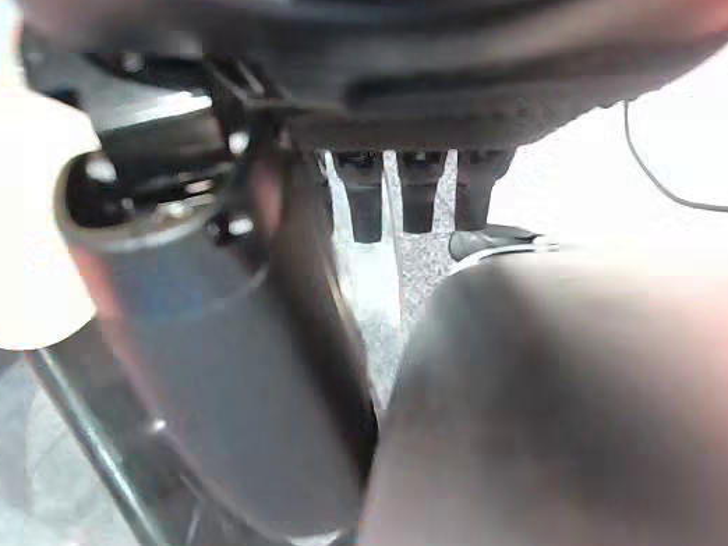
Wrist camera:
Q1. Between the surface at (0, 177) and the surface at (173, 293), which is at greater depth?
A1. the surface at (0, 177)

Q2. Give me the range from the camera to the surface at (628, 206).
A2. ~54.1 centimetres

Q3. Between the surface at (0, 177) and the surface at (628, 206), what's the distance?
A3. ~62.1 centimetres

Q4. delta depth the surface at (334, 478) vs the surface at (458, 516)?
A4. ~2.1 centimetres

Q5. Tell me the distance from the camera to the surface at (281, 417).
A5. ~8.7 centimetres

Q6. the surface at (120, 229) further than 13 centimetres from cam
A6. no

